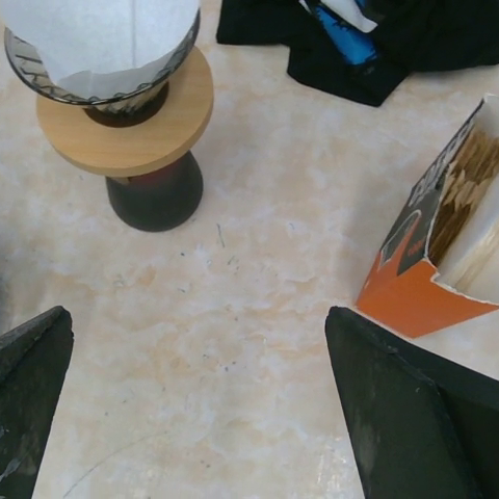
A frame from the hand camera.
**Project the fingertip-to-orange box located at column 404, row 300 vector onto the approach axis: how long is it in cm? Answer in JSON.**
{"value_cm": 9.7}

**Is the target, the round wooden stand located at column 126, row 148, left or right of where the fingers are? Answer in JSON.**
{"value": "left"}

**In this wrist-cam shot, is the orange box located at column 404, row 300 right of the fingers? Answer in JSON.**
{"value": true}

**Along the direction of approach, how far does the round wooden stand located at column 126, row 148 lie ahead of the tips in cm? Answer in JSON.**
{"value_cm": 15.4}

